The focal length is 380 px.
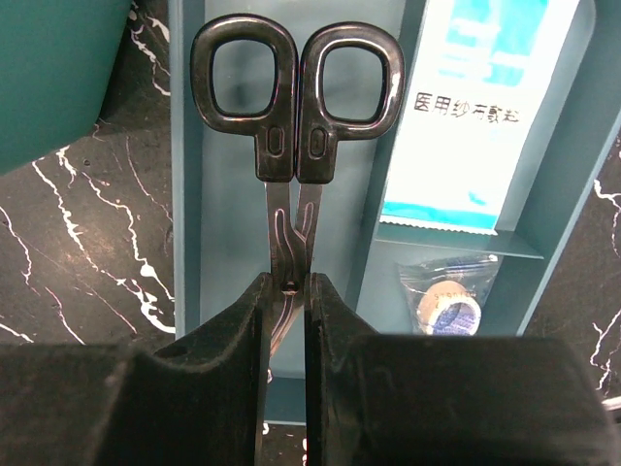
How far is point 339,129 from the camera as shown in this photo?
118 millimetres

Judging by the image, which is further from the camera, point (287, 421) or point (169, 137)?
point (287, 421)

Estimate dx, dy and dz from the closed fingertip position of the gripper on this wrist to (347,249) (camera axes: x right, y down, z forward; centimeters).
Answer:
(2.5, -1.1, 3.2)

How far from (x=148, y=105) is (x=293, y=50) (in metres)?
0.074

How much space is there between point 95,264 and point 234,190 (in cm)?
7.8

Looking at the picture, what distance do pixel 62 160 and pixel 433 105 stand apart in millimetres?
154

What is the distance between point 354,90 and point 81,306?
6.56 inches

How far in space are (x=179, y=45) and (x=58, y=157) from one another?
0.081 meters

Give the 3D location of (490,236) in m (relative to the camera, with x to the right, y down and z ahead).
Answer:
(0.082, 0.000, 0.173)

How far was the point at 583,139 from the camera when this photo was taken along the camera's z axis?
0.146 metres

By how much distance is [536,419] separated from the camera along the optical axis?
30 mm

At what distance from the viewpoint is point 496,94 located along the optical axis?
0.149 metres

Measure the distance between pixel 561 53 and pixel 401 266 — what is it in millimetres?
109

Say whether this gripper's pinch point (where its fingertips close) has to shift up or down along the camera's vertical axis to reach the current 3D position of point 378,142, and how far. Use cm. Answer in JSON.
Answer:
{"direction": "up", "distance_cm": 5.6}

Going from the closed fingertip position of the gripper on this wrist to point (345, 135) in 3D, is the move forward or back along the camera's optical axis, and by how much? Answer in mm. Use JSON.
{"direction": "back", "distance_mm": 30}

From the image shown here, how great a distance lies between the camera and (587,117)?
0.146 meters

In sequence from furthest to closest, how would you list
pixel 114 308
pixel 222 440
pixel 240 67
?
pixel 114 308 → pixel 240 67 → pixel 222 440

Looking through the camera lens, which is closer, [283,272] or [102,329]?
[283,272]

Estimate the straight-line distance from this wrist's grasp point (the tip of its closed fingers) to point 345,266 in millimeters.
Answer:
44

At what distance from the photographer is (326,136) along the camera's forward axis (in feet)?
0.390

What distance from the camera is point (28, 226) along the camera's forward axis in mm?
170

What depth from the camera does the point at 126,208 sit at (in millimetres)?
169

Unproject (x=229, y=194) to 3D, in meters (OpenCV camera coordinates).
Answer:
(-0.036, -0.018, 0.167)

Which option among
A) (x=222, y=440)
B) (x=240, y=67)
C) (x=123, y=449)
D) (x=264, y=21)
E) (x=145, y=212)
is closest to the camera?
(x=123, y=449)

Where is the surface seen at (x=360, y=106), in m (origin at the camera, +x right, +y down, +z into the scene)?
(0.020, -0.052, 0.153)

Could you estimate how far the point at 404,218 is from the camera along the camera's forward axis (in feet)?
0.557

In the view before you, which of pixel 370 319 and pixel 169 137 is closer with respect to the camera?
pixel 169 137
